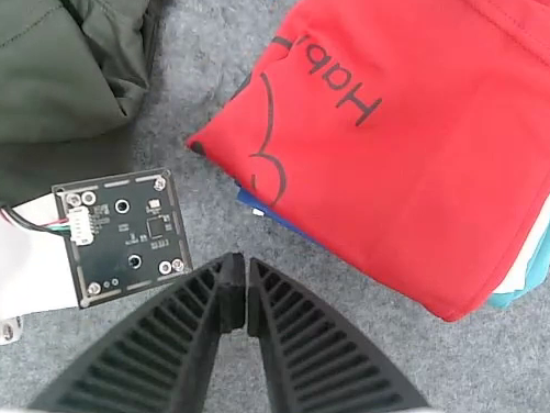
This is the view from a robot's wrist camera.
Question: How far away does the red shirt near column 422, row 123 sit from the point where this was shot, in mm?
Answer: approximately 226 mm

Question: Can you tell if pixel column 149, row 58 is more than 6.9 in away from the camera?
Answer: yes

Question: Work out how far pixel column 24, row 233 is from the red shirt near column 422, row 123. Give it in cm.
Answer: approximately 16.8 cm

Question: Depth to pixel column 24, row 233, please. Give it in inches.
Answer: approximately 6.2 in

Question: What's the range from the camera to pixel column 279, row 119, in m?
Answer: approximately 0.232 m

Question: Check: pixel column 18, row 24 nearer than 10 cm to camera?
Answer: no

